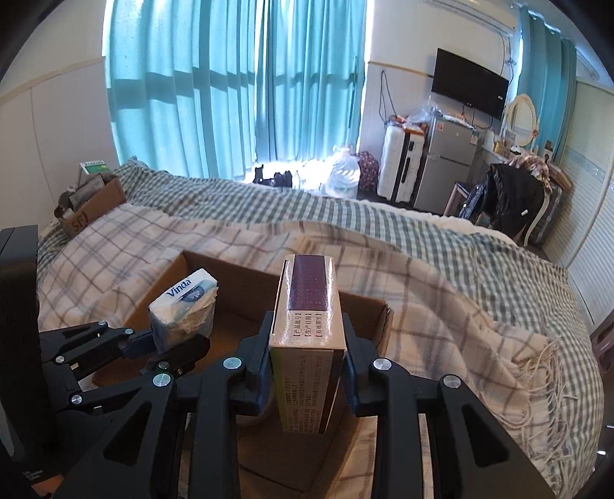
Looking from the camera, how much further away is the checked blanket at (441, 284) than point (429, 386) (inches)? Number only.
8.4
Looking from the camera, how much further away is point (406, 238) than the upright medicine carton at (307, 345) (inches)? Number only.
12.6
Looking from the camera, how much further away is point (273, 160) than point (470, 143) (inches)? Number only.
36.2
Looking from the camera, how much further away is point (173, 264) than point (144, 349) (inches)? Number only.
3.6
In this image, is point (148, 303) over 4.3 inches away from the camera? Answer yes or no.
Yes
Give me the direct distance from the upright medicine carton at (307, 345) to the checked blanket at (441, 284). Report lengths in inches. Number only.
10.5
